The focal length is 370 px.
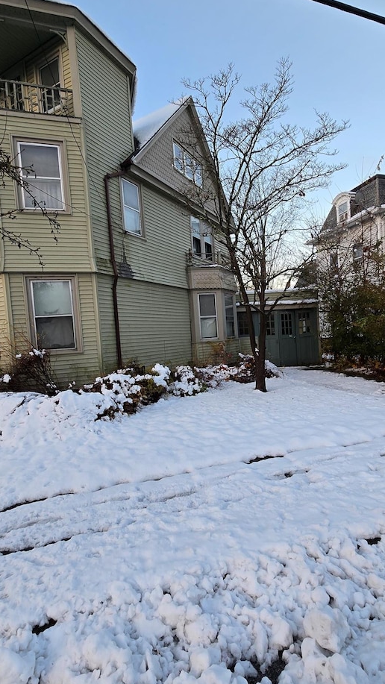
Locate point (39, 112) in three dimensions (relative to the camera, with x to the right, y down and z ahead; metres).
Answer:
(-3.81, -5.70, 9.37)

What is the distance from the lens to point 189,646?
6.60 feet

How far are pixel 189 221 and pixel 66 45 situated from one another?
640cm

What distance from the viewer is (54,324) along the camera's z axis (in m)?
9.22

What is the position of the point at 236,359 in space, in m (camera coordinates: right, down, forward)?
(1.46, 0.61, 12.34)

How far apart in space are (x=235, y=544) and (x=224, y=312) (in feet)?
39.0

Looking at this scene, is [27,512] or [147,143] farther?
[147,143]

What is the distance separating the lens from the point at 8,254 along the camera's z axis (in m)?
8.71

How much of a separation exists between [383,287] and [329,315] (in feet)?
8.67

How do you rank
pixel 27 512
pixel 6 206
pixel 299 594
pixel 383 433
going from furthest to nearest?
pixel 6 206, pixel 383 433, pixel 27 512, pixel 299 594

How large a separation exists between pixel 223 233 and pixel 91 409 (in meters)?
5.46

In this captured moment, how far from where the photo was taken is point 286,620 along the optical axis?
2130 millimetres

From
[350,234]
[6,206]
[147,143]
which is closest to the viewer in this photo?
[6,206]

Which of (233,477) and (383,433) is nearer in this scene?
(233,477)

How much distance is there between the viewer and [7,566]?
9.21ft

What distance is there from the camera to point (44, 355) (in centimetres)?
830

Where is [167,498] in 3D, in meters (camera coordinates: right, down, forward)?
(-0.26, 1.64, 3.83)

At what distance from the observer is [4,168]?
3.54 meters

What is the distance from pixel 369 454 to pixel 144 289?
8.36 meters

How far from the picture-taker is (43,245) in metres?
8.99

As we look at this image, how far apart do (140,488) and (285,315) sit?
511 inches

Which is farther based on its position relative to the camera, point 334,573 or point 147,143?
point 147,143

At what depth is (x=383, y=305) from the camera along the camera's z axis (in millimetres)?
9708
